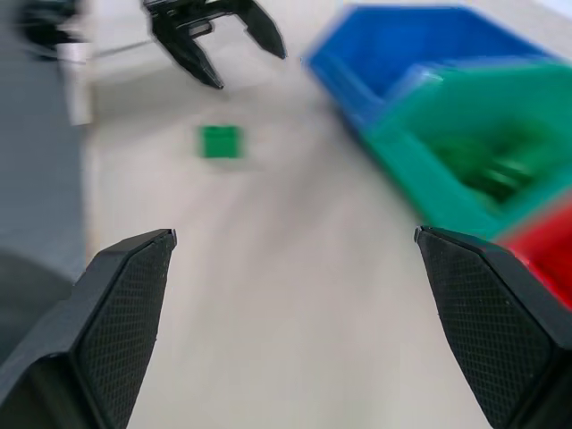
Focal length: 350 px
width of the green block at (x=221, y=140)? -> 30 millimetres
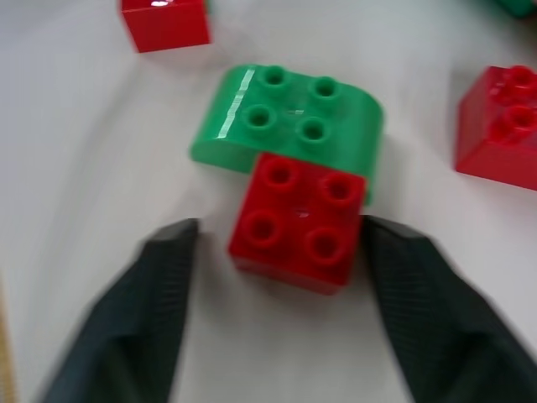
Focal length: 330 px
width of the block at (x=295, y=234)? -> 31 millimetres
